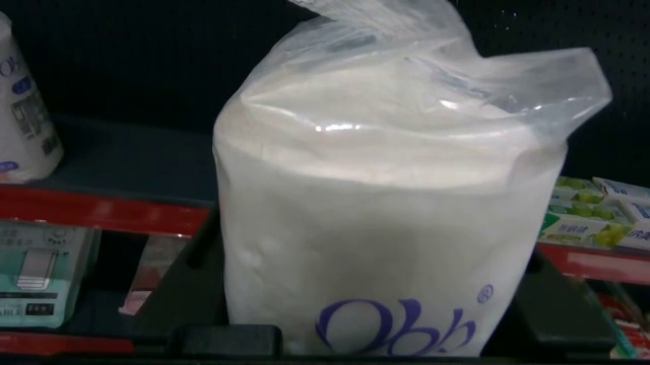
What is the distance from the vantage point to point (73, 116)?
0.47 metres

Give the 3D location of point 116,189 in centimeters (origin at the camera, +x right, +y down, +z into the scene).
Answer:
(-23.8, 0.7, 37.9)

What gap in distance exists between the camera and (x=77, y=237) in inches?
26.09

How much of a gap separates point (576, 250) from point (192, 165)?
1.722 feet

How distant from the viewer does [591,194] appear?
46.8 centimetres

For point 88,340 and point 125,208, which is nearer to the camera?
point 125,208

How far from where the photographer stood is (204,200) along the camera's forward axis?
1.277 ft

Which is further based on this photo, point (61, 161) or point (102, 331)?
point (102, 331)

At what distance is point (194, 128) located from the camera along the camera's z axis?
1.600 ft

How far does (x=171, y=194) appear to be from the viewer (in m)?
0.39

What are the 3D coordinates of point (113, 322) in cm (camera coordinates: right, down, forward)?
(-41.4, 27.4, 64.9)

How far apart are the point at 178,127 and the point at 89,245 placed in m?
0.40

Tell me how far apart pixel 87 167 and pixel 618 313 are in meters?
1.16

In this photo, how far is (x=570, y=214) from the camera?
1.404 ft

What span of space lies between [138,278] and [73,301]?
0.12 m

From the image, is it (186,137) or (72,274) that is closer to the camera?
(186,137)

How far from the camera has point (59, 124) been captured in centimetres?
44.8

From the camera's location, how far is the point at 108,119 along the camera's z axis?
47.6cm

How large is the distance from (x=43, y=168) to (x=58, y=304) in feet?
1.29

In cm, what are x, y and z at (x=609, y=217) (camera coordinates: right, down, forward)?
(37.8, 4.6, 44.1)

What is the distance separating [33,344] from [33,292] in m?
0.09
